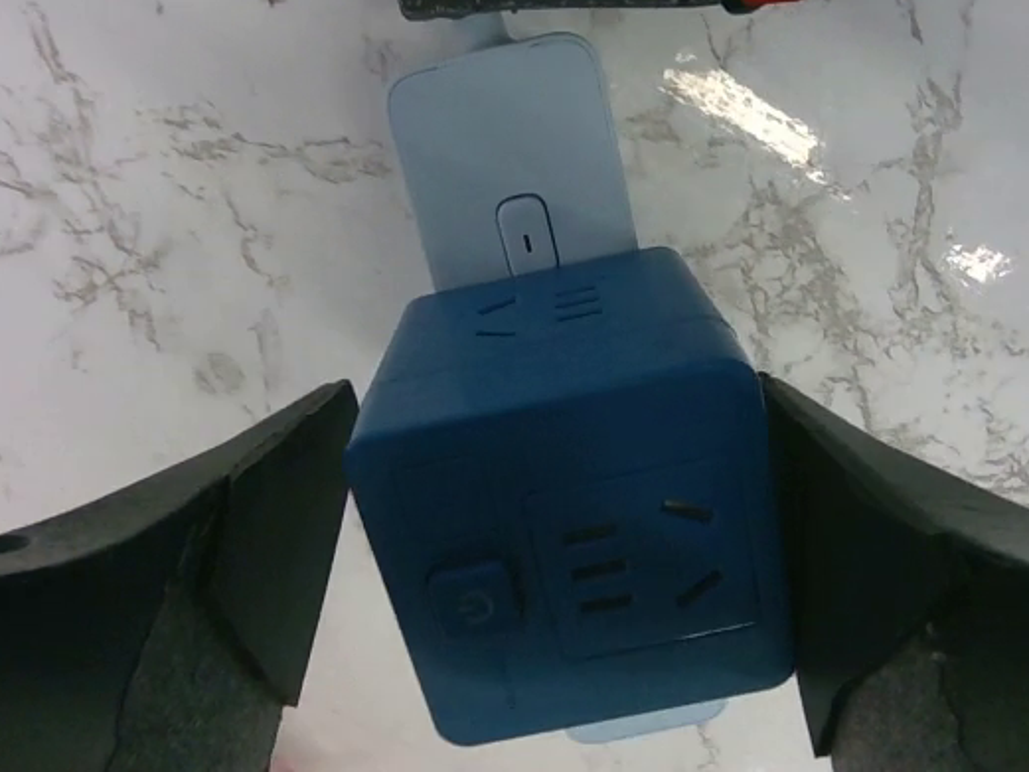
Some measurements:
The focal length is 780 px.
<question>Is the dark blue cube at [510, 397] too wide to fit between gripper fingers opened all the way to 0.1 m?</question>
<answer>No.</answer>
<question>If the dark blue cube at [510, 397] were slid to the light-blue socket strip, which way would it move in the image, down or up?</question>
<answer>Up.</answer>
